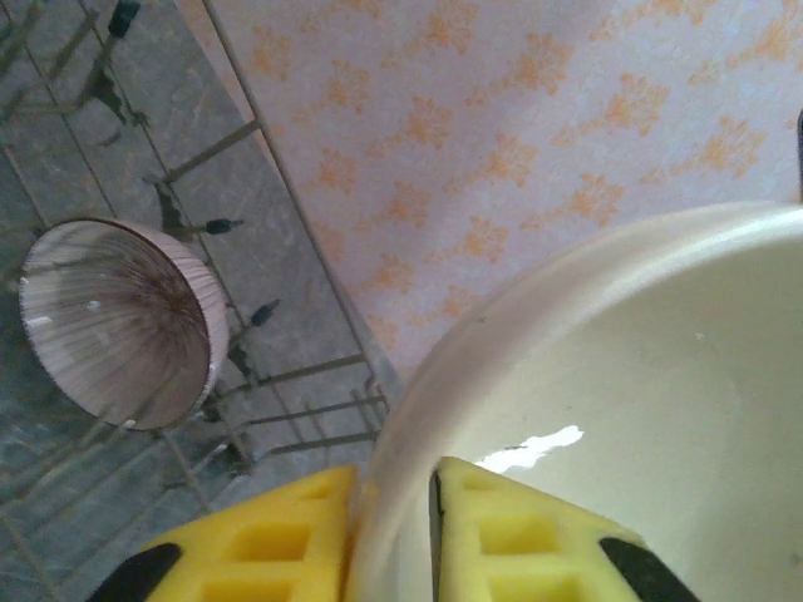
**To look directly at the white bowl at x=625, y=379, should a person sharing the camera's viewpoint turn left or right?**
Right

**If the arm reached for the image centre instead of the patterned bowl at x=123, y=312, which way would it need to shift to reach the patterned bowl at x=123, y=312, right or left?**
Left

